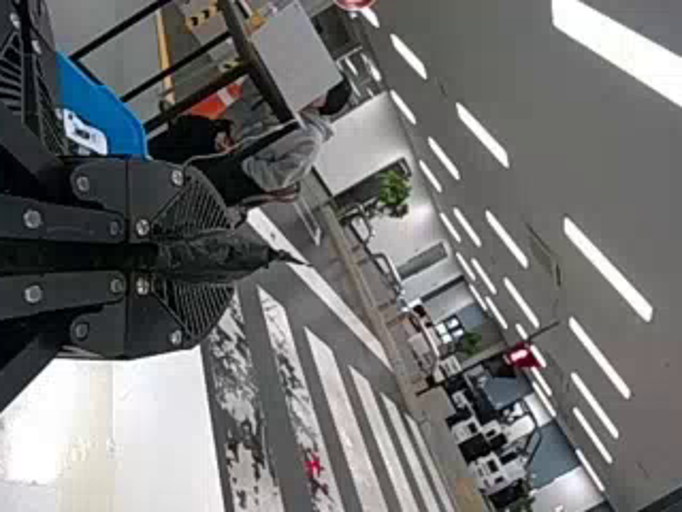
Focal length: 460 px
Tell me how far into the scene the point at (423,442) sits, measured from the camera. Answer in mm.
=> 6104 millimeters from the camera.
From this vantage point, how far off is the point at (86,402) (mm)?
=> About 444 millimeters from the camera.
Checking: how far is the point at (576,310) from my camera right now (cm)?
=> It's 586.0 centimeters away.
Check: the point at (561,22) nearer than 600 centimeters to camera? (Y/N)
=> Y.
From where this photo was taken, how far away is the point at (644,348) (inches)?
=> Depth: 173.5 inches.
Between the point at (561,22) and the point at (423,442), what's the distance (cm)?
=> Straight line: 516.0 centimeters.
